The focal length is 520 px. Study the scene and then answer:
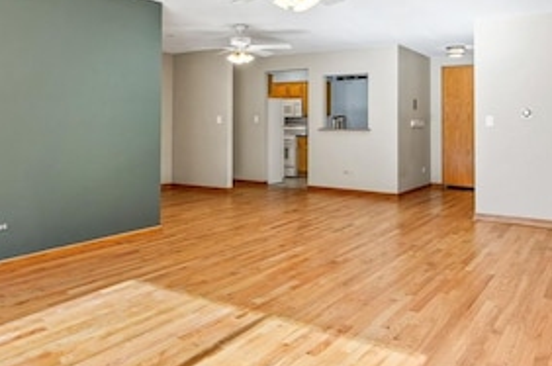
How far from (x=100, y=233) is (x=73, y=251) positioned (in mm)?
391

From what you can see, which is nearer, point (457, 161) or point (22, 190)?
point (22, 190)

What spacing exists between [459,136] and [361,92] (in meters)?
2.09

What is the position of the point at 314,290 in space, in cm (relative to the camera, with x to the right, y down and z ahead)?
(25, 75, 384)

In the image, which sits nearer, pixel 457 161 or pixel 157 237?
pixel 157 237

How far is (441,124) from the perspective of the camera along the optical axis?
1026 cm

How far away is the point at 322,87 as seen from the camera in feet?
30.5

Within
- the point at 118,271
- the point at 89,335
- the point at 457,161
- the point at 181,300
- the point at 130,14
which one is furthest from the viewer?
the point at 457,161

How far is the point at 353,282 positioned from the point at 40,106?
3055 mm

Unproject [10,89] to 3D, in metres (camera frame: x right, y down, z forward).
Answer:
(-2.29, -0.81, 4.18)

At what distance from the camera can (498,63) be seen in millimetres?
6564

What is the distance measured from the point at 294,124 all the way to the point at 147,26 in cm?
601

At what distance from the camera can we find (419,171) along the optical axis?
9.90 meters

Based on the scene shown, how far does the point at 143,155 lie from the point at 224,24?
2.32m

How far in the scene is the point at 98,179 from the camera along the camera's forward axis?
5.02 m

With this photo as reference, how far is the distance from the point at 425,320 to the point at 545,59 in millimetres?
4333

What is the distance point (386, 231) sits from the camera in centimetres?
604

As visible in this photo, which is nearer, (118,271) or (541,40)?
(118,271)

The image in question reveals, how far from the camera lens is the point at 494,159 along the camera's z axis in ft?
22.1

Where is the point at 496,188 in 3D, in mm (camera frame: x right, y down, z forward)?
(2641, 37, 6753)

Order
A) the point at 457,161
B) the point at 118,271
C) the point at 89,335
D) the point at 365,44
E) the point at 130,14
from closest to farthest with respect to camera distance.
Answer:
the point at 89,335 → the point at 118,271 → the point at 130,14 → the point at 365,44 → the point at 457,161

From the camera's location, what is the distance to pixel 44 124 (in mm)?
4465

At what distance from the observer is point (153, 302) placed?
11.4ft
